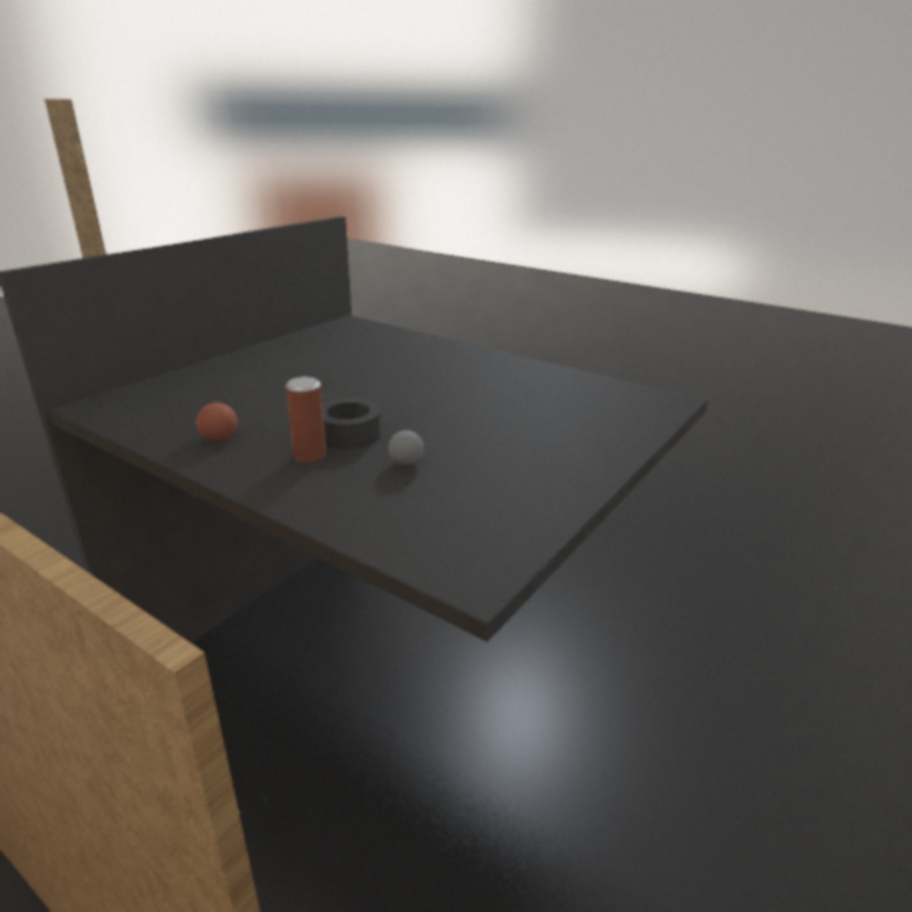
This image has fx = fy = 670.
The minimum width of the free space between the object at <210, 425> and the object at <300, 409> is 12.0 cm.
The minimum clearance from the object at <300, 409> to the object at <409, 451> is 10.8 cm.
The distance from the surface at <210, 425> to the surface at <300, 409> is 18.5 cm.
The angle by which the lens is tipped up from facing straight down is 62°.
